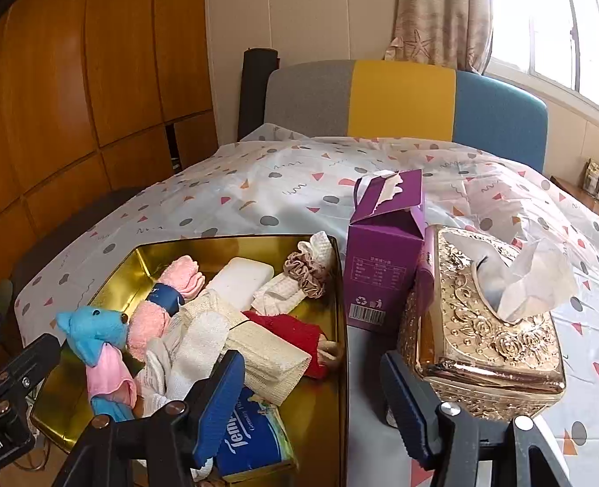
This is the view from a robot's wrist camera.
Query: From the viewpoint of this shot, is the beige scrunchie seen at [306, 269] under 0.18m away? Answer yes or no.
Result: no
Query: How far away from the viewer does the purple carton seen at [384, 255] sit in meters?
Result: About 0.206m.
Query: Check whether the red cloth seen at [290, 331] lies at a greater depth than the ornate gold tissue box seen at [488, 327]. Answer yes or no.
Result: yes
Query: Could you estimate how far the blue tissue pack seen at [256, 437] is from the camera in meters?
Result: The camera is 0.145m from the blue tissue pack seen at [256, 437].
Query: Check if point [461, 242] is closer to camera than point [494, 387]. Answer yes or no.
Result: no
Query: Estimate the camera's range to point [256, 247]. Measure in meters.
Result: Point [256, 247] sits about 0.325m away.
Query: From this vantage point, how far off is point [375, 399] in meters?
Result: Its depth is about 0.192m.
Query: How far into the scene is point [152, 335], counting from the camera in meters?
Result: Around 0.221m.
